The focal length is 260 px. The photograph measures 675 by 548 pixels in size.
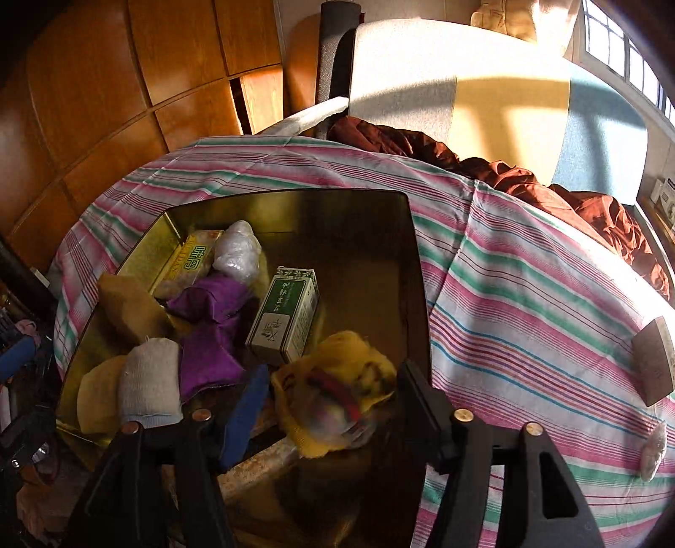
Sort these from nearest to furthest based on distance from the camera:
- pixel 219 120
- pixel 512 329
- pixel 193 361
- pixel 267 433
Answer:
1. pixel 267 433
2. pixel 193 361
3. pixel 512 329
4. pixel 219 120

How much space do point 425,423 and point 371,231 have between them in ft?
0.66

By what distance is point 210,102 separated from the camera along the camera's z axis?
74.7 cm

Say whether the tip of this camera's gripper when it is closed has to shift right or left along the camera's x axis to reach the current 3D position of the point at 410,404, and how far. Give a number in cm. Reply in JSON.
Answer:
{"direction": "right", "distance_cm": 2.9}

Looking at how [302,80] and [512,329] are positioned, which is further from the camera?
[302,80]

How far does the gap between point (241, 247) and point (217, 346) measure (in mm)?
97

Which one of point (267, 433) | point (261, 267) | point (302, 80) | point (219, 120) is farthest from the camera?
point (302, 80)

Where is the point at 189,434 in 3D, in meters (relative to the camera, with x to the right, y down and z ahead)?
(-0.043, 0.043, 0.062)

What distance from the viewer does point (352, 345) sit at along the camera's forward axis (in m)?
0.12

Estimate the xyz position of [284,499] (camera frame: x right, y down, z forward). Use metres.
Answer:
(-0.031, 0.131, 0.126)

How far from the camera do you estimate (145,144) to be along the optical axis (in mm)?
608

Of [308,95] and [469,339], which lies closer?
[469,339]

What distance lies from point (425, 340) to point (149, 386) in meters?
0.17

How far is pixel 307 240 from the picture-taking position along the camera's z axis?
10.22 inches

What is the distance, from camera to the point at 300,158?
382 millimetres

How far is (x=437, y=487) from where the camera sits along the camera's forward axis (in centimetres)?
12.1

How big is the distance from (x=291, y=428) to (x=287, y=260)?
0.17 m

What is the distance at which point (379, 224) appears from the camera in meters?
0.24

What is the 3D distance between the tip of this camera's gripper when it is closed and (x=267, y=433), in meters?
0.06

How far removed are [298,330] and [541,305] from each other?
0.742ft

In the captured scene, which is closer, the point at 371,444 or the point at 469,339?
the point at 371,444

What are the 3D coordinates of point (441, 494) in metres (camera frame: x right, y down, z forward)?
(0.070, 0.127, 0.117)

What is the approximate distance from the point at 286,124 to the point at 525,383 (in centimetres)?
74.2

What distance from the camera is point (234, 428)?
0.234ft

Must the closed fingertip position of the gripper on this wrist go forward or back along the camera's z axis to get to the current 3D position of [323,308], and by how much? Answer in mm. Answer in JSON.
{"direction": "forward", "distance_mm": 81}

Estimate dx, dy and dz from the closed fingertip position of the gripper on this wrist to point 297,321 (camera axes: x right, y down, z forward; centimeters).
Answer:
(-2.4, -1.9, 4.1)

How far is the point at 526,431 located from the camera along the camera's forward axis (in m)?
0.06
